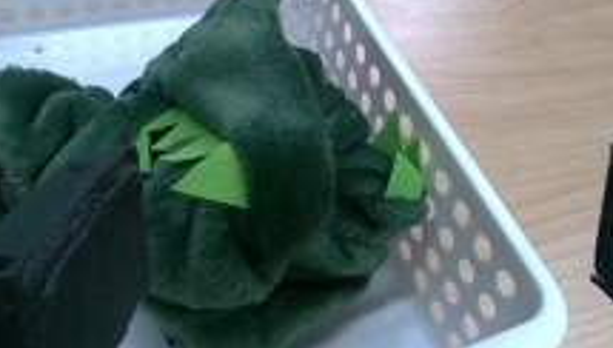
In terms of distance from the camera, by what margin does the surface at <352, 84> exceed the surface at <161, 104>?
Approximately 0.055 metres.

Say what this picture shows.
A dark green plush item with lighter green felt points rests in a white basket on a wooden-looking surface, with black gripper fingers at the edges.

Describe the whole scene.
A soft, fuzzy dark green item with bright green pointed pieces lies in a white plastic basket with round holes in its sides. The basket sits on a light wood-grain surface. Black gripper fingers show at the left and right edges of the view.

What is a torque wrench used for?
It is used to tighten a nut or bolt to a chosen amount of turning force.

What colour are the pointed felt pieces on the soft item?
Bright lime green

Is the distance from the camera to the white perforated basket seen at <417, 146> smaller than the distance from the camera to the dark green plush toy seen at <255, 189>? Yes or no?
No.

